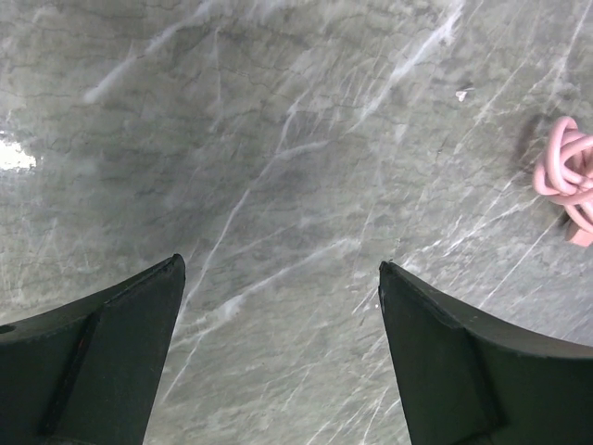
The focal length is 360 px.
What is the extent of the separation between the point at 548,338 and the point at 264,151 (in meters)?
0.135

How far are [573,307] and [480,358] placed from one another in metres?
0.547

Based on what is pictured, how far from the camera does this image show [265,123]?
6.68 inches

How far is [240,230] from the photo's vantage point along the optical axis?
192 millimetres

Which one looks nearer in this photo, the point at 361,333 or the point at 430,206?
the point at 430,206

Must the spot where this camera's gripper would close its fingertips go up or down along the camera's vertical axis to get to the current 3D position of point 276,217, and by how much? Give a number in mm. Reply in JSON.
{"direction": "up", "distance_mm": 22}

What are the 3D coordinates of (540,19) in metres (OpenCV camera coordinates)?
(0.146, -0.122, 0.214)

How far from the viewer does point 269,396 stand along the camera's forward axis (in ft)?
0.901

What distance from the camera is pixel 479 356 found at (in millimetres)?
68

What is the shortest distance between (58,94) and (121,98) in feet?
0.068

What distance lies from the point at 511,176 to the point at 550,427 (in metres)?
0.267

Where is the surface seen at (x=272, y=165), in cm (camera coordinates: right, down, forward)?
(-1.1, -3.0, 18.2)

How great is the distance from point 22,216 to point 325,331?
19.8cm

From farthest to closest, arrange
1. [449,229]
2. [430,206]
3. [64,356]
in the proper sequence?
1. [449,229]
2. [430,206]
3. [64,356]

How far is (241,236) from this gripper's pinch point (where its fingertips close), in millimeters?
52

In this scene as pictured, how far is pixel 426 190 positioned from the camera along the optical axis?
0.793 feet

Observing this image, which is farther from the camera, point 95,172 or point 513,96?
point 513,96

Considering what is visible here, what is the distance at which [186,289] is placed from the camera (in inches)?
7.66

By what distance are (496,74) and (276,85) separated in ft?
0.477

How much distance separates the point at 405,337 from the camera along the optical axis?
11.5 cm

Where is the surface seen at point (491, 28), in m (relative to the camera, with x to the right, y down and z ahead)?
(0.110, -0.110, 0.201)

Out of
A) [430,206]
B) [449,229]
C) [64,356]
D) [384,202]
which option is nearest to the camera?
[64,356]

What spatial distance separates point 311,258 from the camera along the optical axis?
0.736 feet

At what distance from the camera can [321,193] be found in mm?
203

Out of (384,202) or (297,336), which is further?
(297,336)

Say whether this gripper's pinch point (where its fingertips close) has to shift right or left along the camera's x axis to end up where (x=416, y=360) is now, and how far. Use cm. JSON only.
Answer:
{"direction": "right", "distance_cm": 4.1}

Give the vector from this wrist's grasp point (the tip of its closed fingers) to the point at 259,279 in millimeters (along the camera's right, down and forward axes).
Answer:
(-15, 15, 65)
